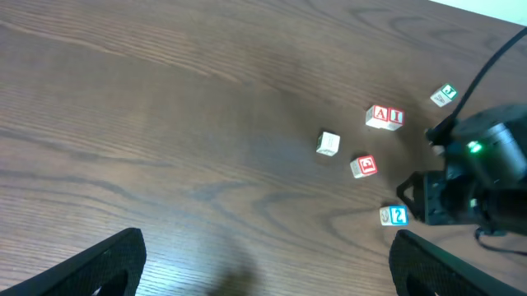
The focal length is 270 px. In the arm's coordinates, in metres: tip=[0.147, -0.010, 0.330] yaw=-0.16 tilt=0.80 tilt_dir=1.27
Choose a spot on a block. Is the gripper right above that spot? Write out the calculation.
Block: at (328, 139)
Going straight down, the gripper lands at: (231, 239)
Offset right in the picture ≈ 0.155 m
Offset up in the picture ≈ 0.165 m
Picture right, in the arm's axes = (cos(yaw), sin(yaw)) = (cos(-0.16), sin(-0.16)) = (0.987, -0.159)
Picture up, in the arm's axes = (-sin(yaw), cos(yaw)) = (0.159, 0.987)
Move = offset right × picture right + offset up × picture up = 0.155 × (0.987, -0.159) + 0.165 × (0.159, 0.987) = (0.179, 0.138) m
New position = tip + move = (0.147, -0.010) + (0.179, 0.138) = (0.326, 0.128) m
Length of the move = √(0.179² + 0.138²) = 0.226 m
Lined up (within 0.02 m)? 0.226 ≥ 0.02, so no
